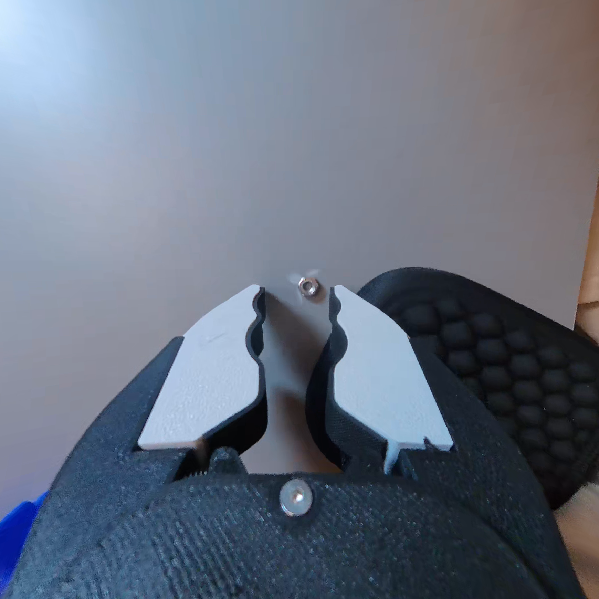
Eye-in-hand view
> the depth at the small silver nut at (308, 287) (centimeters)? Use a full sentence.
The depth of the small silver nut at (308, 287) is 15.0 cm.
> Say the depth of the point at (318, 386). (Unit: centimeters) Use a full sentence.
The point at (318, 386) has a depth from the camera of 14.8 cm.
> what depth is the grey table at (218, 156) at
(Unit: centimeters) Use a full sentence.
Seen from the camera, the grey table at (218, 156) lies at a depth of 13.6 cm.
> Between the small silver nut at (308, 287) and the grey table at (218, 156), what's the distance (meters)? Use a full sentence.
In the real scene, the small silver nut at (308, 287) and the grey table at (218, 156) are separated by 0.078 m, point to point.
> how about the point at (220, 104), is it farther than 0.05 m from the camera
yes
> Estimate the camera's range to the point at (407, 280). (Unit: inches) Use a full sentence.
From the lens, the point at (407, 280) is about 5.5 in away.
